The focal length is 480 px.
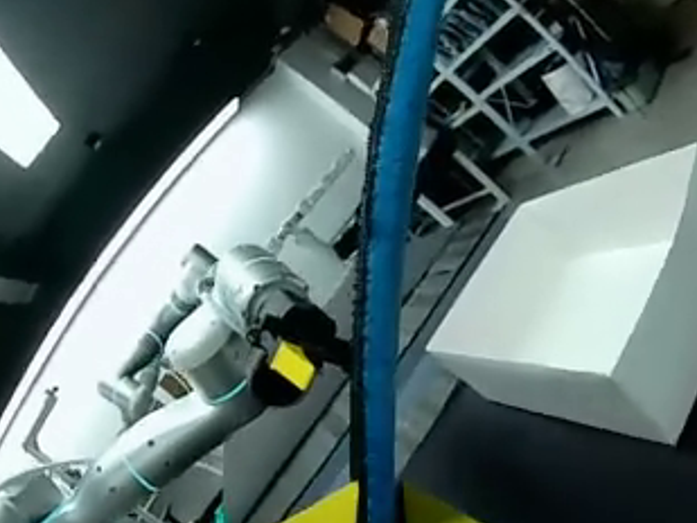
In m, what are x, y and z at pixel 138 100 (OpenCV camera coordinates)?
(-2.195, -1.720, 4.426)

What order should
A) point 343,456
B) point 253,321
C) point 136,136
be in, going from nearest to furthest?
point 253,321 < point 343,456 < point 136,136

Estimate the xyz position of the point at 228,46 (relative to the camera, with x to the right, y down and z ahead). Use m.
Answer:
(-1.369, -2.453, 4.870)

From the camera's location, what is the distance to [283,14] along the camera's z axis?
4529 millimetres

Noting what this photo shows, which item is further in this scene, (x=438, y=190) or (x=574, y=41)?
(x=438, y=190)

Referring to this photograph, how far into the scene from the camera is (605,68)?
8.731 ft

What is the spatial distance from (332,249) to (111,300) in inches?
91.86

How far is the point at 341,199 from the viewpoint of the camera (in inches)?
186.68

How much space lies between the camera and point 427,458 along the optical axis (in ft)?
2.43

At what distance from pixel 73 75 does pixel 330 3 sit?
8.226 feet

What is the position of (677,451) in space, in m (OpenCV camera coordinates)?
(0.322, 0.180, 0.354)

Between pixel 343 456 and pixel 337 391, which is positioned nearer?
pixel 343 456

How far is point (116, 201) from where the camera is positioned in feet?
14.52

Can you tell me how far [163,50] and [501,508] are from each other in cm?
483.7

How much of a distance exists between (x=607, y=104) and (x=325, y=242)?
2.55 metres

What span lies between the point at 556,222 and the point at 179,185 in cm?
451.9

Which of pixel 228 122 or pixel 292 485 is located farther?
pixel 228 122

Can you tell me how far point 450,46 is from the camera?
11.569 feet

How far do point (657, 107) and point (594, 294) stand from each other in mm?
2632

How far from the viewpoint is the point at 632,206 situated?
1.849 ft

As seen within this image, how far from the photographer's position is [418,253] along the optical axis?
1.70 m

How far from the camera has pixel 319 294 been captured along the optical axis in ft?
14.35

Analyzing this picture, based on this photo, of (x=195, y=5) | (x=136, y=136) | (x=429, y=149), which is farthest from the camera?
(x=136, y=136)
